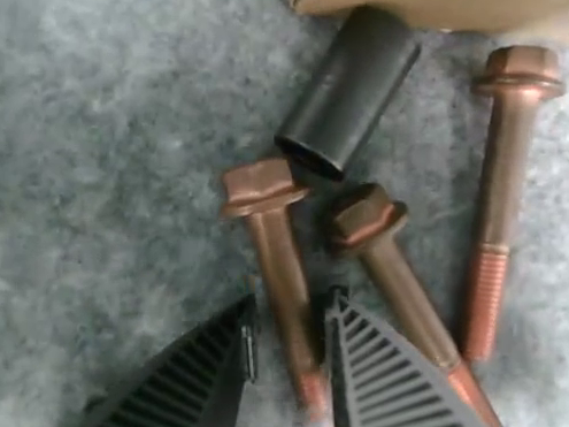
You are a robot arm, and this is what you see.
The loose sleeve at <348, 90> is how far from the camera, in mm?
106 mm from the camera.
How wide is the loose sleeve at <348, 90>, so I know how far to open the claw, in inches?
I'd put it at 0.7 in.
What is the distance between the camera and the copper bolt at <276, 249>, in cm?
Maybe 11.0 cm.
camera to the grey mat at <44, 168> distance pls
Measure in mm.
Approximately 107 mm.
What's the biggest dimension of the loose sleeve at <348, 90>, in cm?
It's about 3.6 cm long.
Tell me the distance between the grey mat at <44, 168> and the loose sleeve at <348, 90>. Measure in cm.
Roughly 6.5 cm.
